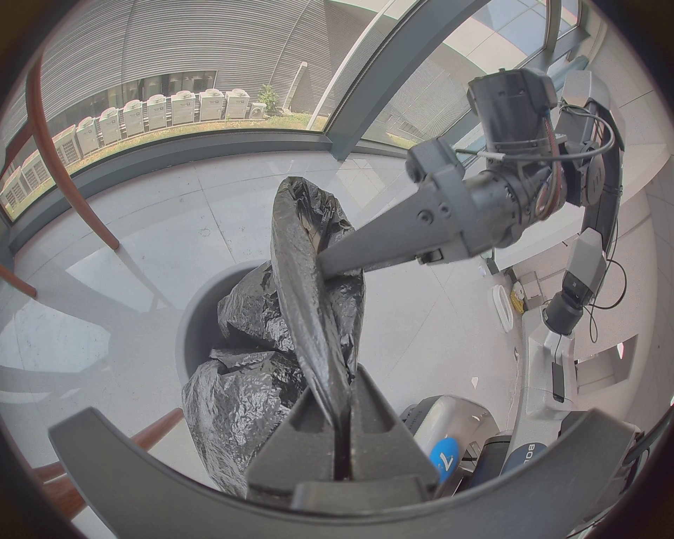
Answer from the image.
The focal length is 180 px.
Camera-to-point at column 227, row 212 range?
The point at column 227, row 212 is at a depth of 46.8 cm.
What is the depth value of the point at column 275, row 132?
The point at column 275, row 132 has a depth from the camera of 62.7 cm.
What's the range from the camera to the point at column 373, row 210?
The distance from the camera to the point at column 373, row 210 is 82.6 cm.
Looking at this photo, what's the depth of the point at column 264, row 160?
In this image, the depth of the point at column 264, row 160 is roughly 61.0 cm.
